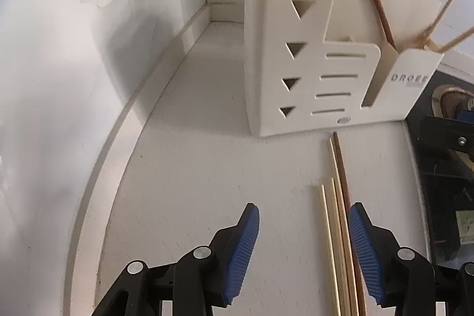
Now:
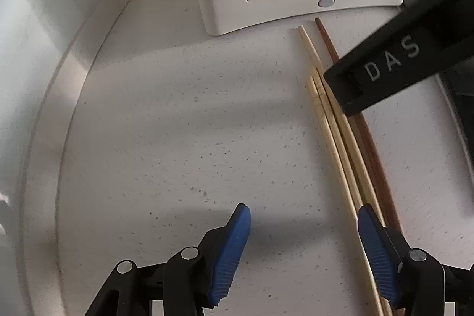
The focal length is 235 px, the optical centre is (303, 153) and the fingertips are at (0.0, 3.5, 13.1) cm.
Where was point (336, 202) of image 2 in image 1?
[325, 276]
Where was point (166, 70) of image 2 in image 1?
[215, 155]
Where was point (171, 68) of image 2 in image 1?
[219, 154]
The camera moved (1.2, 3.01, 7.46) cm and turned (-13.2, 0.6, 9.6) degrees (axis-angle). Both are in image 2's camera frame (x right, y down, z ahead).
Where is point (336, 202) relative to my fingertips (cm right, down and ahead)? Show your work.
Same point in image 1: (325, 276)
Lens distortion: too large to triangulate
Depth ≈ 13.4 cm
Right of the camera = (x - centre x) * depth / focal length = (336 - 303) * 13.4 / 235 = 1.9 cm
Down from the camera = (y - centre y) * depth / focal length = (202 - 153) * 13.4 / 235 = 2.8 cm
From the fingertips = (right, down, depth) - fingertips = (1.9, 2.8, 13.4) - (0.0, 3.5, 13.1) = (1.9, -0.7, 0.3) cm
Between the fingers? yes
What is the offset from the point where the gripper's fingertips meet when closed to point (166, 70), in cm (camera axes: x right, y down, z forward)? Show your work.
Same point in image 1: (215, 155)
Lens distortion: too large to triangulate
Depth ≈ 15.8 cm
Right of the camera ≈ -11.0 cm
Down from the camera ≈ -6.6 cm
From the fingertips = (right, down, depth) - fingertips = (-11.0, -6.6, 15.8) - (0.0, 3.5, 13.1) = (-11.0, -10.1, 2.7) cm
Between the fingers? no
